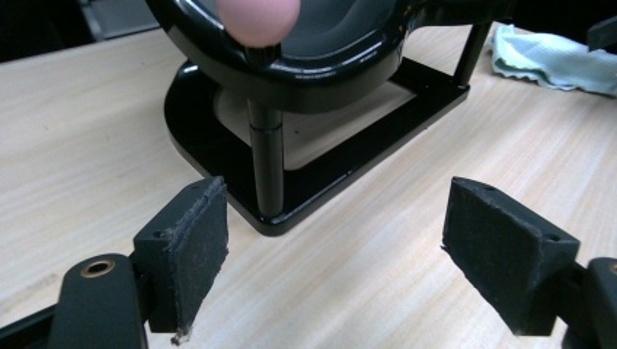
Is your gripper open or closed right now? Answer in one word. Open
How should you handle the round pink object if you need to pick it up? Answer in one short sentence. Grip it gently around its sides and lift slowly so that it doesn't slip or roll away.
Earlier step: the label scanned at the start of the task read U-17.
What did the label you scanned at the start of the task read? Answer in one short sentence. The label read U-17.
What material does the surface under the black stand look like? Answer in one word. Wood
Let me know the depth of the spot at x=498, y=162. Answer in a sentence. The camera is separated from the spot at x=498, y=162 by 25.8 cm.
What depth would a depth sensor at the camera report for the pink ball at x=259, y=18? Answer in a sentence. The depth of the pink ball at x=259, y=18 is 11.0 cm.
